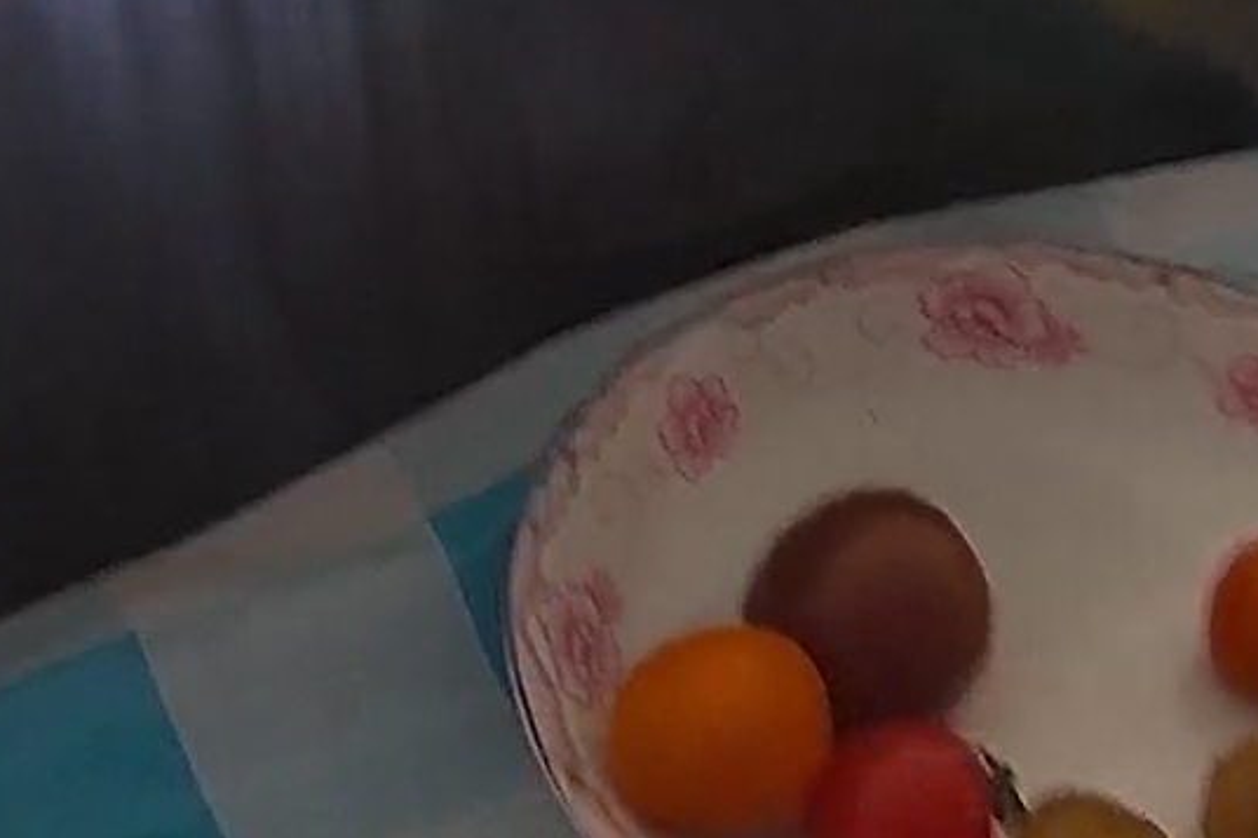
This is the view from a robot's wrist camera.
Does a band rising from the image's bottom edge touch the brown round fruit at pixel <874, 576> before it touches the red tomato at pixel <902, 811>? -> no
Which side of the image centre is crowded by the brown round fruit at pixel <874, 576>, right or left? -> right
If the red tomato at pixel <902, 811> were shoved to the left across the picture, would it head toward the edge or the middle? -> the middle
